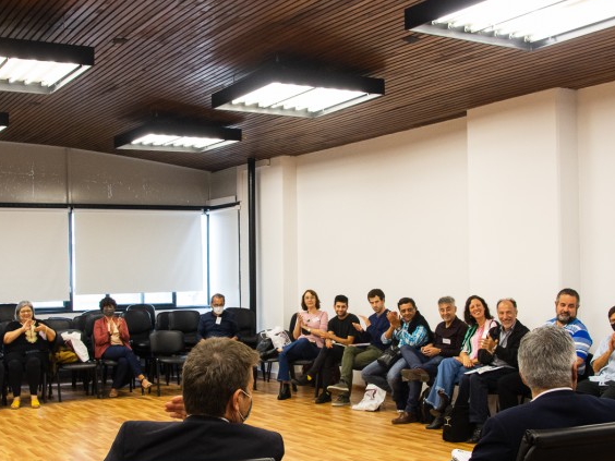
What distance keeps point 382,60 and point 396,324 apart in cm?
326

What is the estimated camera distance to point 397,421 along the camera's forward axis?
26.7 ft

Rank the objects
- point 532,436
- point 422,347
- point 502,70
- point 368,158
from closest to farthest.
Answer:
point 532,436
point 502,70
point 422,347
point 368,158

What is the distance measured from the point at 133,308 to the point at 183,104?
11.7 feet

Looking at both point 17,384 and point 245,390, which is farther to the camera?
point 17,384

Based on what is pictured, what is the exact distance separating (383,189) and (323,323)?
1.79 meters

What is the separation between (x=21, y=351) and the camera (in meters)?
9.77

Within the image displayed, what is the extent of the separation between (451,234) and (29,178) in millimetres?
6245

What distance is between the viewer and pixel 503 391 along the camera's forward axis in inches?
284

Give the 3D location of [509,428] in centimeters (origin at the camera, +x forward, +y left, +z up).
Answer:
(242, -58, -57)

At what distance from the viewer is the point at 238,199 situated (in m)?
12.8

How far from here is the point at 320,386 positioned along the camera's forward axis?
31.9 feet

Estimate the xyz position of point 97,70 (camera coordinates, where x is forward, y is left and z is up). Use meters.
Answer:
(7.51, 1.84, 1.40)

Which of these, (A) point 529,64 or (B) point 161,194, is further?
(B) point 161,194

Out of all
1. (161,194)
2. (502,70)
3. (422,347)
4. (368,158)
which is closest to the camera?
(502,70)

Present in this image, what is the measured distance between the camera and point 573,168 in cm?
798

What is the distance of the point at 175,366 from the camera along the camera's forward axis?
11.5 m

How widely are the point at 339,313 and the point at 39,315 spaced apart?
4.64 meters

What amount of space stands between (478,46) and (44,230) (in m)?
7.71

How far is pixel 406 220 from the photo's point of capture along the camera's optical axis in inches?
398

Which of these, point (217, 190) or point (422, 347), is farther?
point (217, 190)

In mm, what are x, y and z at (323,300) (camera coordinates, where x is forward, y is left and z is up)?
(11424, -211, -938)

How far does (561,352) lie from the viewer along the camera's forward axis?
104 inches
